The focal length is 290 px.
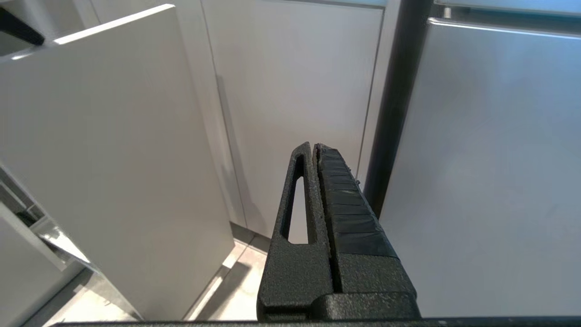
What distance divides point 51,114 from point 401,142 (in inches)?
17.34

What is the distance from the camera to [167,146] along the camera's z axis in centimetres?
52.1

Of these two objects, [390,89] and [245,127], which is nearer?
[390,89]

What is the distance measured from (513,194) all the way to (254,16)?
1.458 feet

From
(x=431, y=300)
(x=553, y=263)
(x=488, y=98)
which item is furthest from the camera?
(x=431, y=300)

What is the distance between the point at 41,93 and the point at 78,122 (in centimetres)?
5.3

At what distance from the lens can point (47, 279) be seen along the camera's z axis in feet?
2.650

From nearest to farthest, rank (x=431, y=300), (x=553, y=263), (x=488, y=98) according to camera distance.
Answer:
(x=488, y=98)
(x=553, y=263)
(x=431, y=300)

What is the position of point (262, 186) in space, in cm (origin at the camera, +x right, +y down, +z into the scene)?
(-7.5, 5.6, 74.6)

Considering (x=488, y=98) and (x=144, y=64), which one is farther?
(x=144, y=64)

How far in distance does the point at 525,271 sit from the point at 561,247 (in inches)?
2.70

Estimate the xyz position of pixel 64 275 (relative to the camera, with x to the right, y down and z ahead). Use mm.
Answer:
(-669, 326, 851)

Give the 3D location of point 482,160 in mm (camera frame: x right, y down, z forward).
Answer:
(231, -6, 354)

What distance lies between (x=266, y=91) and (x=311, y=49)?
0.128 m

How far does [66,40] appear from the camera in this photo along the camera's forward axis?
0.343m

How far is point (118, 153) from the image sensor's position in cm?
43.8

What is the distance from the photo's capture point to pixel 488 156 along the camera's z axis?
348mm

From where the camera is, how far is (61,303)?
2.837ft

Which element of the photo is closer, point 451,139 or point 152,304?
point 451,139

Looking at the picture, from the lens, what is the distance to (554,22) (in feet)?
0.877

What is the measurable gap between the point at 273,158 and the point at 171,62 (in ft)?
0.933

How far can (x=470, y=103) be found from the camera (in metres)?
0.322

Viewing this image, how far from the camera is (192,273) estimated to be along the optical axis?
2.364 ft
